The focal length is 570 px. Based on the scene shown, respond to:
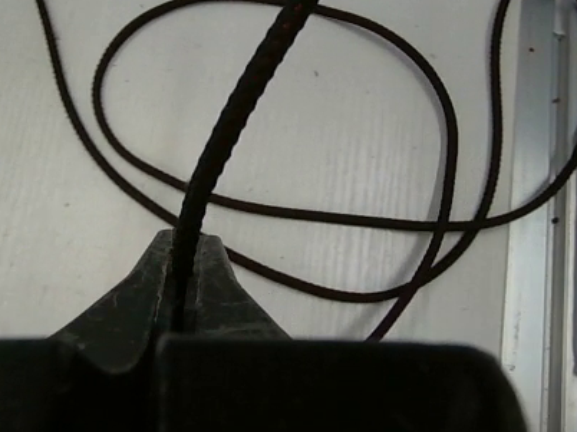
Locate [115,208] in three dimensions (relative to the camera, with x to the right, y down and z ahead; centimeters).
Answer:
(-7.8, -0.3, 24.6)

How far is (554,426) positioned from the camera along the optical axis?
253mm

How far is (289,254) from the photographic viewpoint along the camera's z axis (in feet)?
0.826

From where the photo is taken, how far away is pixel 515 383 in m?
0.254

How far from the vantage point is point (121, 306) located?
0.306ft

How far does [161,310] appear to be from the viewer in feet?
0.301

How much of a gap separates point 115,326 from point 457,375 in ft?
0.201

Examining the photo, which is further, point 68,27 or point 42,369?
point 68,27

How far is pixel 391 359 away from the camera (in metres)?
0.036

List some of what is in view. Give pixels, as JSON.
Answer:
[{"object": "thin black cord", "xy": [294, 7]}]

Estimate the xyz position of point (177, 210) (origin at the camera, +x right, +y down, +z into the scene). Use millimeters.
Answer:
(-50, -3, 248)

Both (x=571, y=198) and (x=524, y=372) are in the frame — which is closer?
(x=524, y=372)

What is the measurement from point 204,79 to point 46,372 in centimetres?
24.0

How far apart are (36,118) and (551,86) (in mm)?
249

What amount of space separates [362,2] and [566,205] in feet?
0.444

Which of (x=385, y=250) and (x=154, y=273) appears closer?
(x=154, y=273)

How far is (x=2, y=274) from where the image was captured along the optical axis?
23.4 centimetres

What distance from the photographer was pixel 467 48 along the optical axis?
0.283 meters
